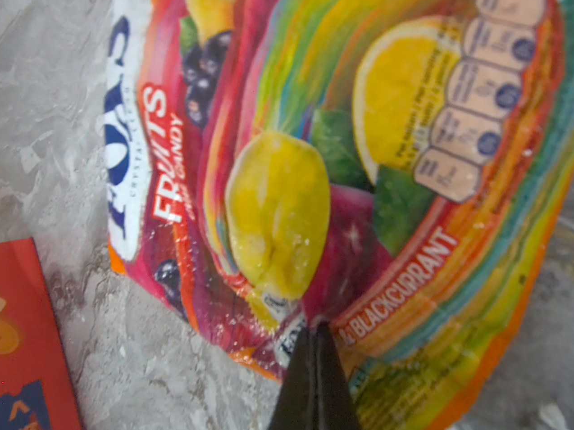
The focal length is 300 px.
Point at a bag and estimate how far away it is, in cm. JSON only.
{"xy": [350, 121], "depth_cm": 7.0}
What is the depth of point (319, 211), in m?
0.075
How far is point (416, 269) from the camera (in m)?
0.072
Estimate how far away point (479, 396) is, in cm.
8.3
